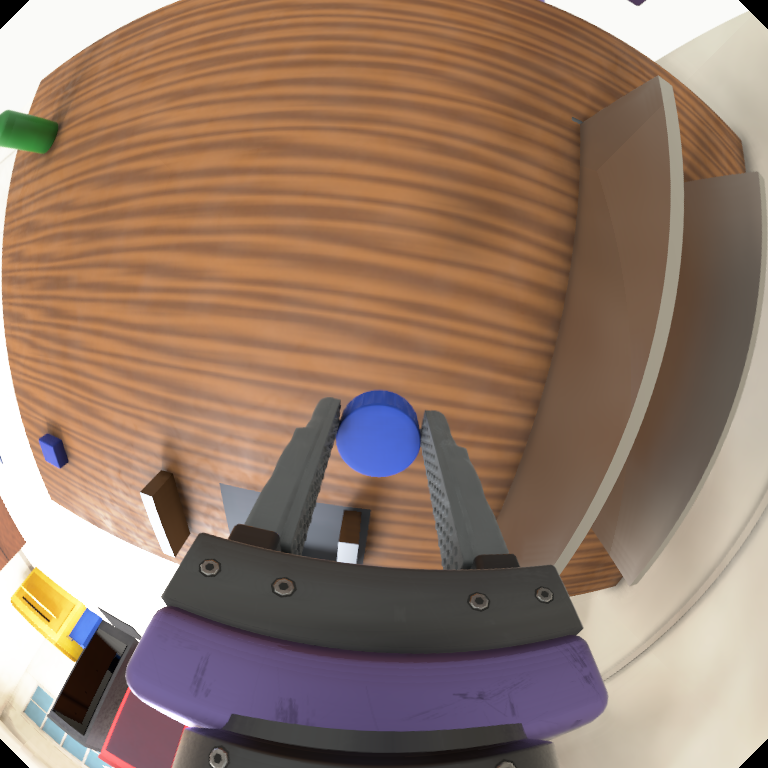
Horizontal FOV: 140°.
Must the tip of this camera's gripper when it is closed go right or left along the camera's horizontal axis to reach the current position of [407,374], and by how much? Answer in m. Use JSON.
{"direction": "right", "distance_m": 0.022}

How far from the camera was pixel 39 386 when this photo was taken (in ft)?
0.938

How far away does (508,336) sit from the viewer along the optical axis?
26.4cm

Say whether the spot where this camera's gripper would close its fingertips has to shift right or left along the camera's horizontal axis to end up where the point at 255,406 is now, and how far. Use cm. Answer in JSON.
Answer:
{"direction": "left", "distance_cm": 12.3}

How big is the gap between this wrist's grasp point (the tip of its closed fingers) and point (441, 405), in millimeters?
131

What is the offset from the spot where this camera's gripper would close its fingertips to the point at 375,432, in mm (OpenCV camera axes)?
(-3, 6, -9)

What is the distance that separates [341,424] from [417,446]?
0.134 feet

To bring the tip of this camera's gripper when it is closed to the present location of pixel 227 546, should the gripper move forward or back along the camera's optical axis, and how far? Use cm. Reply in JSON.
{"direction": "back", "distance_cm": 11.4}

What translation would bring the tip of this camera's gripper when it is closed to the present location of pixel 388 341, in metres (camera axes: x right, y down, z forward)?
(0.005, -0.055, 0.100)

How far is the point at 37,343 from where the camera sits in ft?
0.863

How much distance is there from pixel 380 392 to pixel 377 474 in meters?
0.045

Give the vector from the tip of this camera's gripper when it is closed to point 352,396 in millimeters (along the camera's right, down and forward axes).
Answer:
(-27, -7, 117)

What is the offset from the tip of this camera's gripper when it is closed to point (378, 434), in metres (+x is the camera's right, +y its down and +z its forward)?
(-0.001, 0.007, -0.009)

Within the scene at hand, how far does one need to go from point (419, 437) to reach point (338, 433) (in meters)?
0.042

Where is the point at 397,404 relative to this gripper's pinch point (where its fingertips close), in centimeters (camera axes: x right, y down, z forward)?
(0.8, -0.8, -0.9)

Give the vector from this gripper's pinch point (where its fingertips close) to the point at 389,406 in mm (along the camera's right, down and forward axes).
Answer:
(4, -7, -14)

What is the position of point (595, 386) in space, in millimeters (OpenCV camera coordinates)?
(159, 2, 200)

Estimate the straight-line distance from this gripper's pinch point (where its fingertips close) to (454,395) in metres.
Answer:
0.134

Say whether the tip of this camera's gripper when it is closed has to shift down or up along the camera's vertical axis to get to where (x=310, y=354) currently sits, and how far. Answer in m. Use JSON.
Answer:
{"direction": "up", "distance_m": 0.044}

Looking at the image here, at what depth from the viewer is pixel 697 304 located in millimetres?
204
